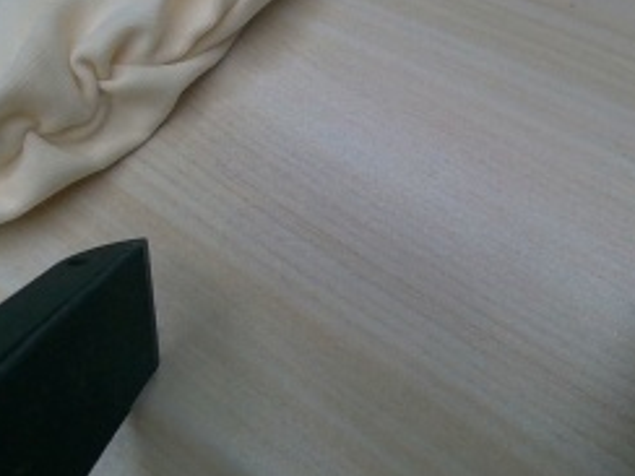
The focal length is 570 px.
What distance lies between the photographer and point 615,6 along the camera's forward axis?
0.13 metres

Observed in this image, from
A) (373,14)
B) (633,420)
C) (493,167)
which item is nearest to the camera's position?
(633,420)

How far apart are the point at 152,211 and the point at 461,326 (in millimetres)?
63

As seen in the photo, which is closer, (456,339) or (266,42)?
(456,339)

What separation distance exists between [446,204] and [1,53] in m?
0.10

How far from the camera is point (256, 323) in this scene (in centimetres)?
10.3

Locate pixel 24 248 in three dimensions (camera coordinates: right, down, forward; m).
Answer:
(-0.055, 0.002, 0.113)

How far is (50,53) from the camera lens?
0.356ft

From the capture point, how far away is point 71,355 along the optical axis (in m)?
0.07

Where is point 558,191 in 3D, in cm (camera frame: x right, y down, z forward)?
(4.8, -0.9, 10.8)

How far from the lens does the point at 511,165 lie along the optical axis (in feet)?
0.37

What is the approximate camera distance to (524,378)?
9.4 centimetres

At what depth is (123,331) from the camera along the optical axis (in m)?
0.08

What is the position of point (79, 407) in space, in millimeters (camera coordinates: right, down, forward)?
(-27, 20, 69)

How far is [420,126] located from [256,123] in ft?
0.11

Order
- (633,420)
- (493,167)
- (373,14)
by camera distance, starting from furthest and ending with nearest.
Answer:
(373,14)
(493,167)
(633,420)

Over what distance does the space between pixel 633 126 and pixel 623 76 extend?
14 mm

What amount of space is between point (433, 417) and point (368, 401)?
0.036 feet

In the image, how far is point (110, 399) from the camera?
0.07m

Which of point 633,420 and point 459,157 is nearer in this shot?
point 633,420

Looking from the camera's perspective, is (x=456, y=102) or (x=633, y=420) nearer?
(x=633, y=420)

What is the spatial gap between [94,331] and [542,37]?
111mm

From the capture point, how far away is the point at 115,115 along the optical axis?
0.12 metres
